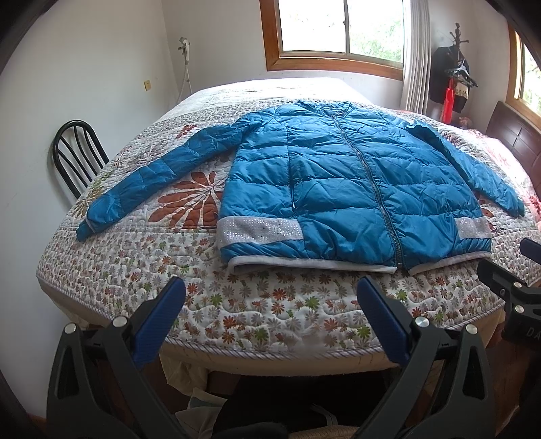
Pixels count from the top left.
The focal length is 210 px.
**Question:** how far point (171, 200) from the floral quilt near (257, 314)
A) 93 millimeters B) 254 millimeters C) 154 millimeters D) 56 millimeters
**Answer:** B

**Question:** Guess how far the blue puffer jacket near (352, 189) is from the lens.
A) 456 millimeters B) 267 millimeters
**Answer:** B

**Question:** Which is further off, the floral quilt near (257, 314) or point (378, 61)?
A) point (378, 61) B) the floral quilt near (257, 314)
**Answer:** A

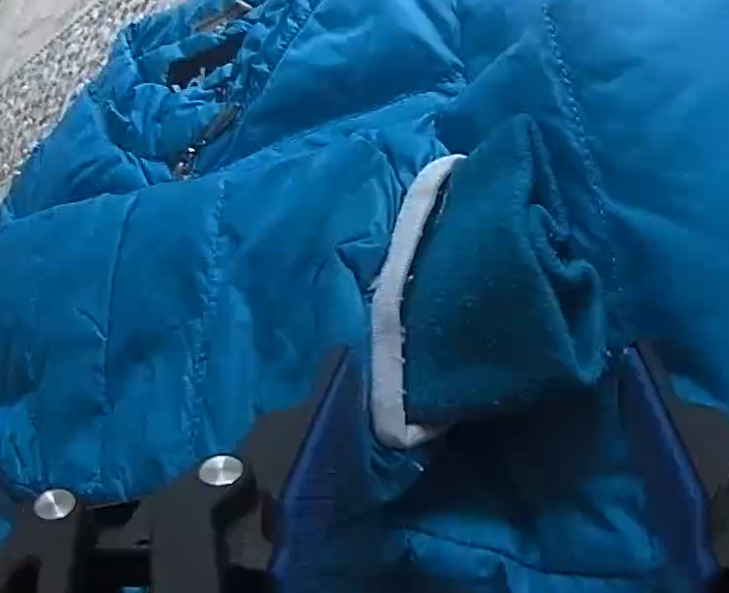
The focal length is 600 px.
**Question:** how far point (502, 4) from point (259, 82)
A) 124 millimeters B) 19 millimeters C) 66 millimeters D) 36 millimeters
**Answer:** A

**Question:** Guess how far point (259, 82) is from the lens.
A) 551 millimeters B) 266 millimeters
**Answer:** B

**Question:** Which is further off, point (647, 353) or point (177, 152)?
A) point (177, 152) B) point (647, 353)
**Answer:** A

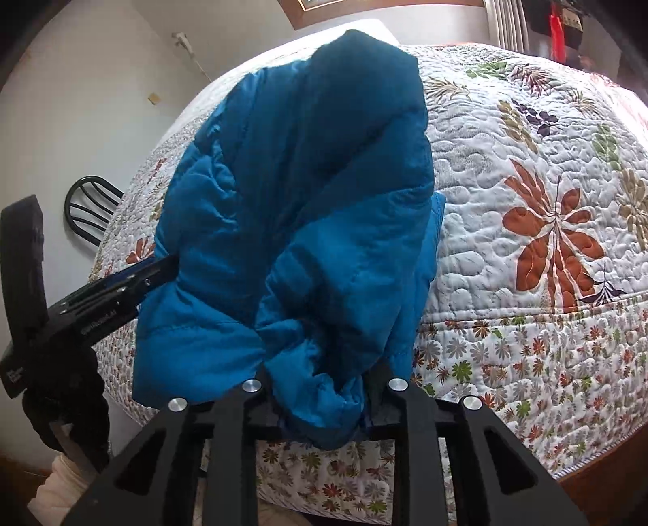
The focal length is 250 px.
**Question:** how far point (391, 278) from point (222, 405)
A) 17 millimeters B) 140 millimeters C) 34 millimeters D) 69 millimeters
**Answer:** D

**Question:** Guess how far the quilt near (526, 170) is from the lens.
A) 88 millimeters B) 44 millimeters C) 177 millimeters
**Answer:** C

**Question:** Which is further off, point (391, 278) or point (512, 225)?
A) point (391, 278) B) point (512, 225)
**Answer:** B

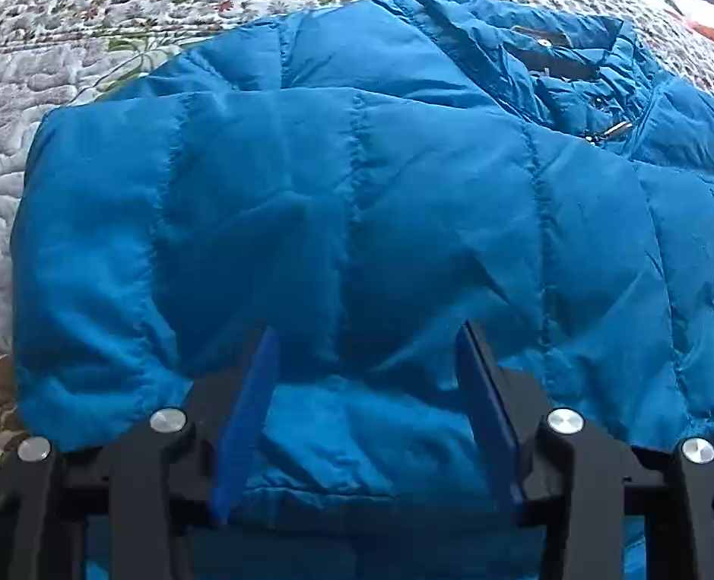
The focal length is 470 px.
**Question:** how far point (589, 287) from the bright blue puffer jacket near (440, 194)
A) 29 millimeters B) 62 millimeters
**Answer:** B

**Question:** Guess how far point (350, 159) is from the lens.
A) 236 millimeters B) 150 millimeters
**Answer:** B

